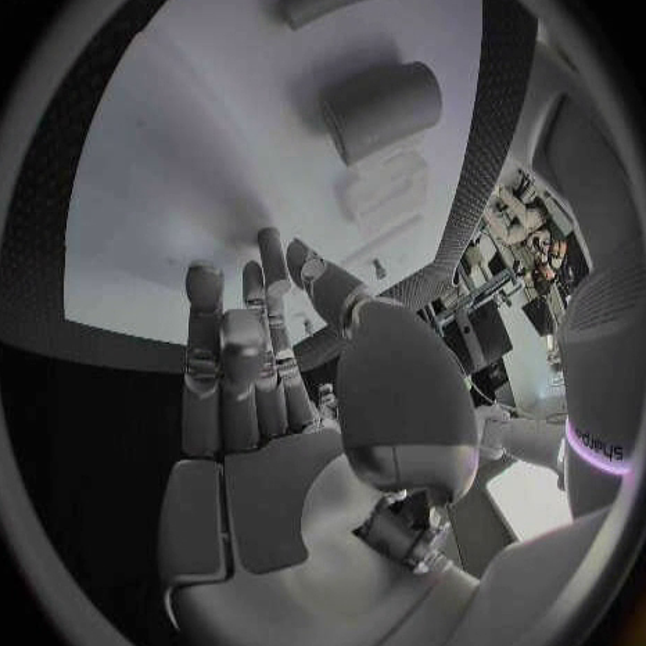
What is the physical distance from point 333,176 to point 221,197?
0.079m

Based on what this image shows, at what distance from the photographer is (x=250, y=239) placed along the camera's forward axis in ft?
0.452

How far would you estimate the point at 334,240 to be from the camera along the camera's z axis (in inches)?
7.06

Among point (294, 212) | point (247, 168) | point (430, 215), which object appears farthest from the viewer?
point (430, 215)

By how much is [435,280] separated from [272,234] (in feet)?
1.547

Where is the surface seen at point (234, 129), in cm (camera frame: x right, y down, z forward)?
(-4.7, -8.3, 7.2)

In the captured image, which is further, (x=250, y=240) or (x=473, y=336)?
(x=473, y=336)

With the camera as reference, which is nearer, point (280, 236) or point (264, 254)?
point (264, 254)

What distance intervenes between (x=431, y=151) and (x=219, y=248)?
19.0 cm

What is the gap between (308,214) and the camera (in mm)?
141

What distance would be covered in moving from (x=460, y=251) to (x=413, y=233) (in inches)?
9.70

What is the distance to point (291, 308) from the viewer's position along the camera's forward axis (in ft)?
0.856

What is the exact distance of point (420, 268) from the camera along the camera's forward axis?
326 mm

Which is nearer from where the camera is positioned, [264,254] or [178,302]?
[264,254]

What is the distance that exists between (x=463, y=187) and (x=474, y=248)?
126.8 cm

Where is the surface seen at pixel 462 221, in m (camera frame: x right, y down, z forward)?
(0.231, -0.134, 0.240)

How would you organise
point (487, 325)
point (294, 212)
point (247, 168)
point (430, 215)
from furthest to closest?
point (487, 325) > point (430, 215) > point (294, 212) > point (247, 168)

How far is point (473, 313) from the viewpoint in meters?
1.032

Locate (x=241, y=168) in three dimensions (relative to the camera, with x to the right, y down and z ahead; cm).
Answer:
(-4.9, -7.5, 9.1)

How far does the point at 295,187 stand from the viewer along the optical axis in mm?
117

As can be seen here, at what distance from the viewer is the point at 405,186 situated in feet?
0.461

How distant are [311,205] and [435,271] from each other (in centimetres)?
36.9

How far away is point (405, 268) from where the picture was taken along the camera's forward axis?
0.956ft
